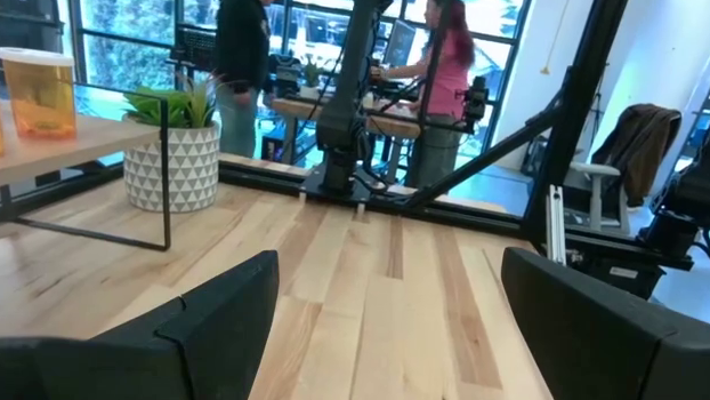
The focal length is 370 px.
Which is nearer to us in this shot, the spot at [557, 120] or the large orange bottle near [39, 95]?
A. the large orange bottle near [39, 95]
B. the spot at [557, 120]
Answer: A
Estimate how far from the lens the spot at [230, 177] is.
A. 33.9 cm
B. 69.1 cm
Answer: B
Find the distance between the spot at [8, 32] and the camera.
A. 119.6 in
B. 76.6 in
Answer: A
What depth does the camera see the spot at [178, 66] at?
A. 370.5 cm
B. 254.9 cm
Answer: A
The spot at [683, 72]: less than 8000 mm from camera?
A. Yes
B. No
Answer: A
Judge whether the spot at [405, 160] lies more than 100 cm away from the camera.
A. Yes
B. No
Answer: A
